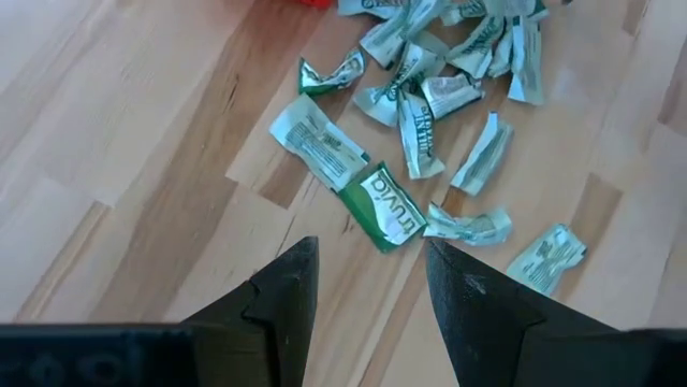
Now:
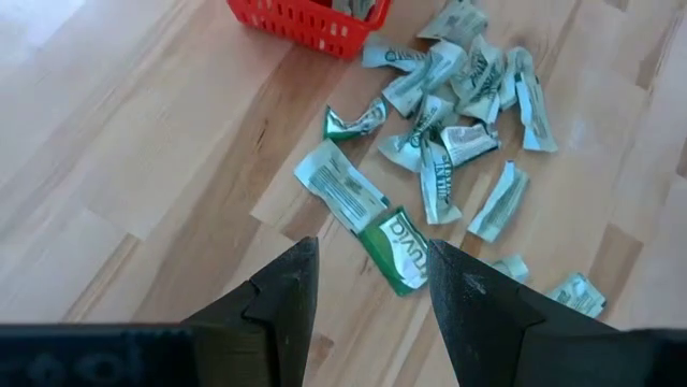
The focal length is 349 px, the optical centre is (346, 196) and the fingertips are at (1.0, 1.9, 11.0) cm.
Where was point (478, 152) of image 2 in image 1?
[460, 103]
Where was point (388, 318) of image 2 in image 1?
[371, 277]
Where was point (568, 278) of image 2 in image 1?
[550, 229]
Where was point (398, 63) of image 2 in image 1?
[376, 10]
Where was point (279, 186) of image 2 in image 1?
[254, 145]
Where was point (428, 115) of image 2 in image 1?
[408, 66]
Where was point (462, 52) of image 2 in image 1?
out of view
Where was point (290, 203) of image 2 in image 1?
[267, 163]
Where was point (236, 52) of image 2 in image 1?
[200, 1]
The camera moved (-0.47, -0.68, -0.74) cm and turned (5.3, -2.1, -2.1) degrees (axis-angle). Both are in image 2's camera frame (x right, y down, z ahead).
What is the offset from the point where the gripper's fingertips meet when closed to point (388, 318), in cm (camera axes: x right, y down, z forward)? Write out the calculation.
In image 1: (371, 277)
Lens distortion: small
Corrected for the turn = (371, 277) rotated by (-5.3, 2.1, 2.1) degrees = (381, 313)
Disparity in x = 381 - 388 = -7 px, too small to triangulate
Estimated depth ~ 22.3 cm
Right of the camera = (x - centre x) * depth / focal length = (388 - 346) * 22.3 / 349 = 2.7 cm
Down from the camera = (y - centre y) * depth / focal length = (318 - 196) * 22.3 / 349 = 7.8 cm
Offset = (right, down, depth) - fingertips = (2.7, 7.8, 22.3) - (1.0, 1.9, 11.0) = (1.7, 5.9, 11.3) cm
Is that point where the fingertips would close? no
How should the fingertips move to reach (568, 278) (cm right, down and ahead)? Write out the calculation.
In image 1: (550, 229)
Lens distortion: small
Corrected for the turn = (550, 229) rotated by (-5.3, 2.1, 2.1) degrees = (569, 271)
Disparity in y = 271 - 278 = -7 px, too small to triangulate
Estimated depth ~ 24.5 cm
Right of the camera ~ 15.8 cm
Down from the camera ~ 5.8 cm
Offset = (right, down, depth) - fingertips = (15.8, 5.8, 24.5) - (1.0, 1.9, 11.0) = (14.8, 3.9, 13.5) cm
Is that point where the fingertips would close? no
